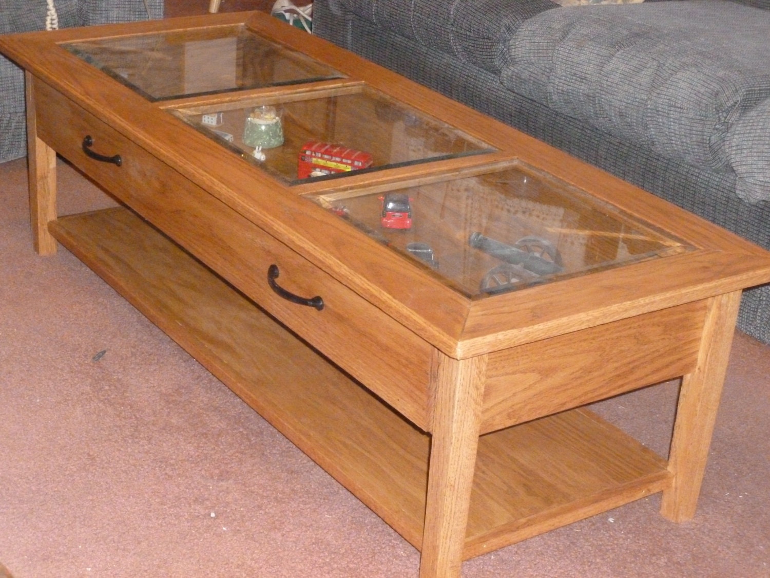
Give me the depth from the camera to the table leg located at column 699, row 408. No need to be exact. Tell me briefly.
I'd estimate 2.1 m.
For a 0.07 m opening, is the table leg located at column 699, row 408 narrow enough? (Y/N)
Y
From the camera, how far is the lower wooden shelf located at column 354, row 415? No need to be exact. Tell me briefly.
I'd estimate 2.3 m.
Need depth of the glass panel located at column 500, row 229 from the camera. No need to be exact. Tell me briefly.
Roughly 2.1 m from the viewpoint.
